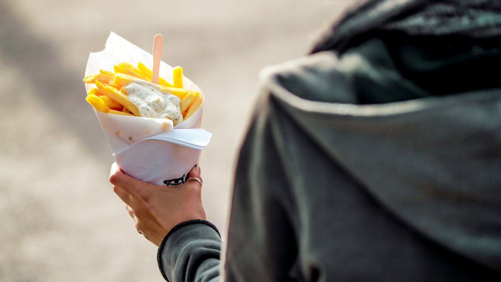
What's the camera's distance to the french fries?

around 0.846 metres

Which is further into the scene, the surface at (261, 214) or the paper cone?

the paper cone

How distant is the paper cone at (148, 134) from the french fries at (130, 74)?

around 0.090 metres

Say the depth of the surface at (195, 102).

around 0.841 metres

